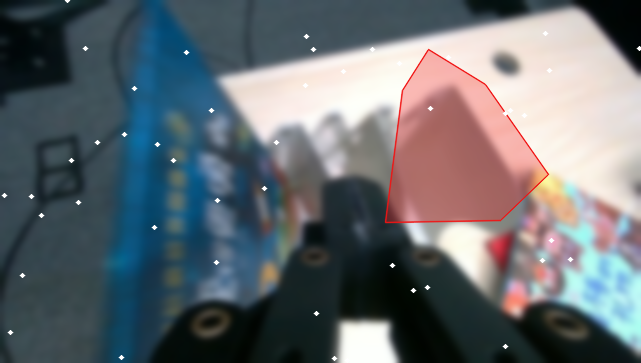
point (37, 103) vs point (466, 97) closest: point (466, 97)
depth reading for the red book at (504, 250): 416 mm
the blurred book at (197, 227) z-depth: 120 mm
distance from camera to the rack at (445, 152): 332 mm
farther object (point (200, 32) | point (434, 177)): point (200, 32)
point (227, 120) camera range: 176 mm
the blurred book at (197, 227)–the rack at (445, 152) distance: 276 mm
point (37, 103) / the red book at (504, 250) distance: 1373 mm
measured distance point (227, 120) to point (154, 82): 72 mm
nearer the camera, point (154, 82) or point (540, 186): point (154, 82)
